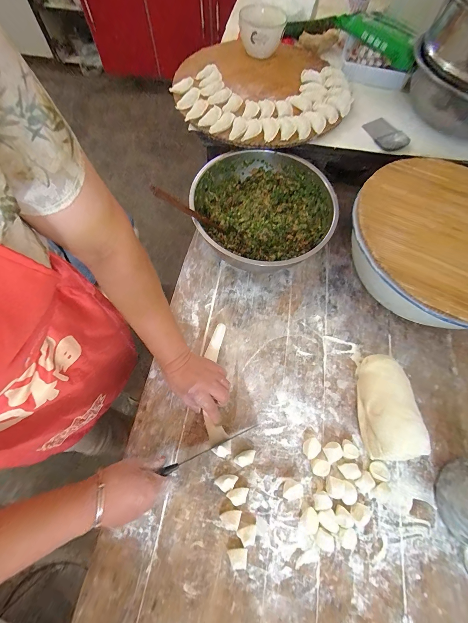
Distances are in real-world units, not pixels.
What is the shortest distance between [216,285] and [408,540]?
560 mm

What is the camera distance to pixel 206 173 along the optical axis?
1.938 ft

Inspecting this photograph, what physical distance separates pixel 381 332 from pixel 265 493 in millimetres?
390

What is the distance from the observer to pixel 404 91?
0.62 meters

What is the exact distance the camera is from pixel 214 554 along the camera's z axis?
408mm

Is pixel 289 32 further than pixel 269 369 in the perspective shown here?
Yes

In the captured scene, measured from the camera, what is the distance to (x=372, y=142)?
60.9cm

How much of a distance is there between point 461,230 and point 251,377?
47.4 centimetres

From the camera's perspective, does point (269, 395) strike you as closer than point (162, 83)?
Yes

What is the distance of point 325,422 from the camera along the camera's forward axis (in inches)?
19.06

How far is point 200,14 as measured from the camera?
1.51 meters

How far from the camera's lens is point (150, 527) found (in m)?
0.42

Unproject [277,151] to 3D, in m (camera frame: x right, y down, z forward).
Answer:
(0.099, -0.369, 0.602)

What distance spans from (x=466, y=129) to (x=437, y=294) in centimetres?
42.1

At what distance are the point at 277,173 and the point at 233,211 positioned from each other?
15.2cm

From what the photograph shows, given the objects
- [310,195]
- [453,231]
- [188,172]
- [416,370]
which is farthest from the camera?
[188,172]

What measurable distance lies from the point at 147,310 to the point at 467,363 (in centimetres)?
63.0

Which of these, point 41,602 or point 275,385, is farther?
point 41,602

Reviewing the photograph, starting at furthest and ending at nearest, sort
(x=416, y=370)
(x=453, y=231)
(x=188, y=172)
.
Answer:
(x=188, y=172) > (x=416, y=370) > (x=453, y=231)

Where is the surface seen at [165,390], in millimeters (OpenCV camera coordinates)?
(-131, 151, 502)

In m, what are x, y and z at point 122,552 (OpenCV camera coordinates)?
(-0.171, 0.371, 0.402)

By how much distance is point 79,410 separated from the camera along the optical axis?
48.1 cm

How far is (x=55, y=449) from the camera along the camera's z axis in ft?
1.75
